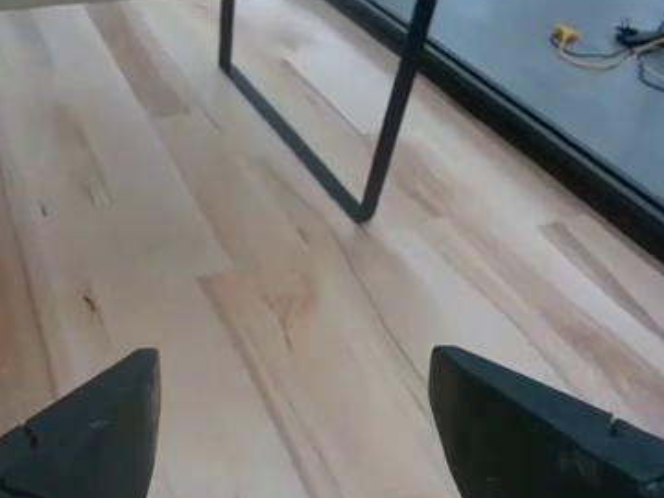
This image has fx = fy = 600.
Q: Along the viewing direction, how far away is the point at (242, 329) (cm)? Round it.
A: 27 cm
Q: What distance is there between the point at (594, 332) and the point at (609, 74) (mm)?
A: 2690 mm
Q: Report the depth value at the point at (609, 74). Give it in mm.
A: 2689 mm
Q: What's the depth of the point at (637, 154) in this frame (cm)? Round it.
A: 222 cm
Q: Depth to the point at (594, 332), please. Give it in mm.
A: 311 mm
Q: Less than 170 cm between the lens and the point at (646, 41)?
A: nope
